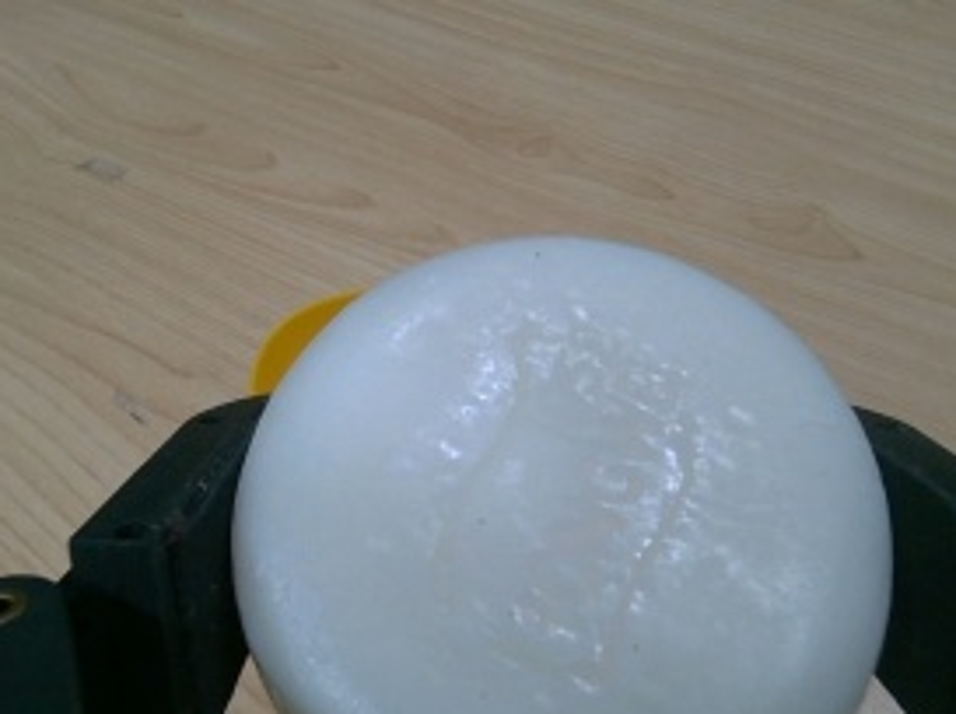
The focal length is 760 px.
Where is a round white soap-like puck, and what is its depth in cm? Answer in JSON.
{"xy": [562, 516], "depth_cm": 6.9}
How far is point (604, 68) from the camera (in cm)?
32.3
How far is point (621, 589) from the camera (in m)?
0.07
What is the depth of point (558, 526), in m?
0.07
